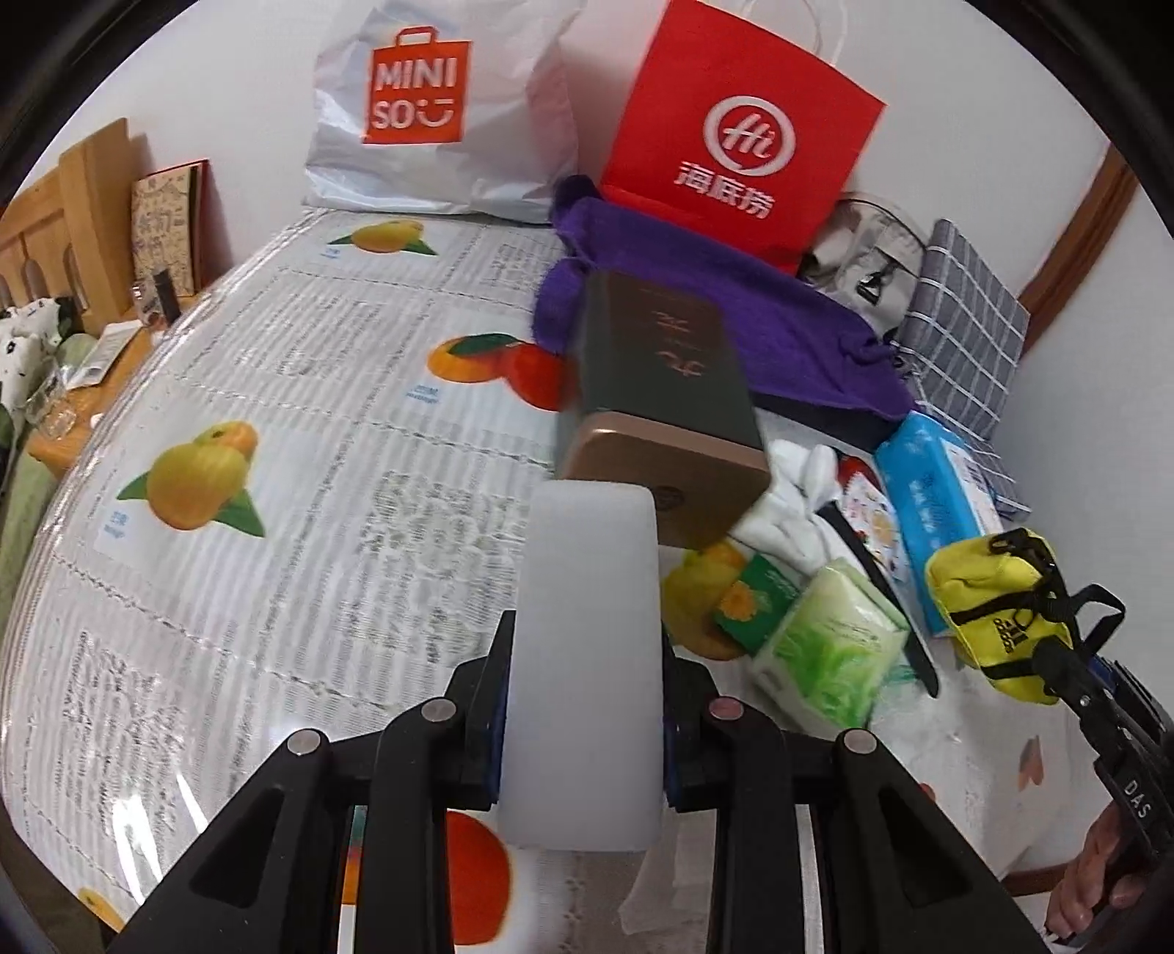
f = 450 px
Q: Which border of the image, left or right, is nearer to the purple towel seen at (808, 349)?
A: right
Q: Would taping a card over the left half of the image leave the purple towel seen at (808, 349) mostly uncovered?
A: yes
